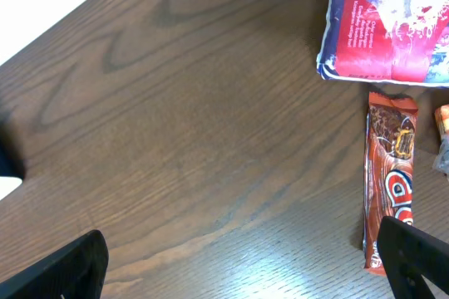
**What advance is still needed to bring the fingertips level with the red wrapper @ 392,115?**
184 mm from the fingertips.

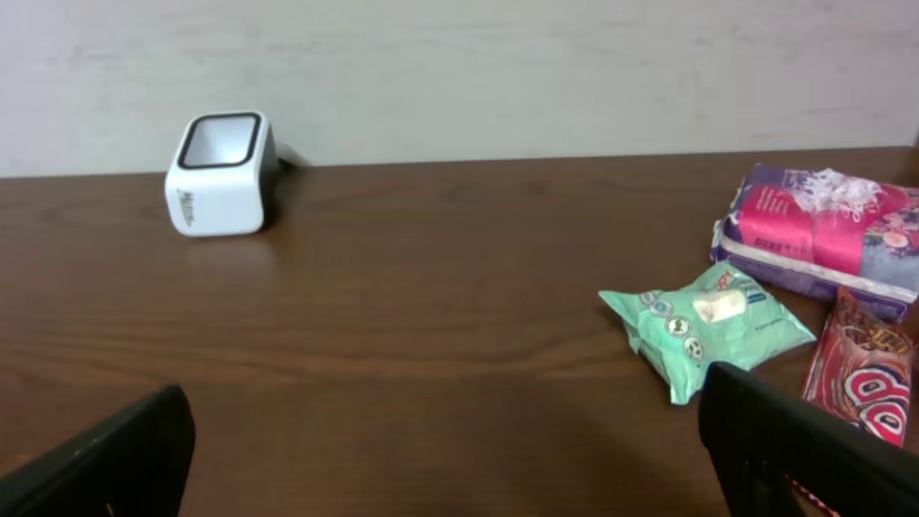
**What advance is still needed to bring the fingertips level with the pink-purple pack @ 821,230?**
253 mm from the fingertips.

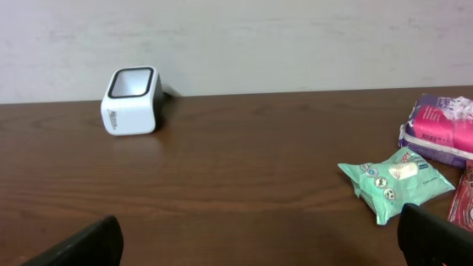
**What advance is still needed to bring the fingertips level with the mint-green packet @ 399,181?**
187 mm from the fingertips.

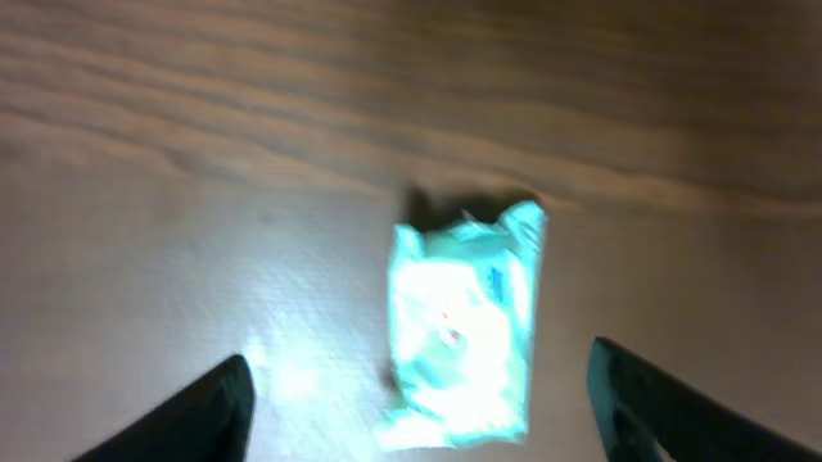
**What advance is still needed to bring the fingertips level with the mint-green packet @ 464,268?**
92 mm from the fingertips.

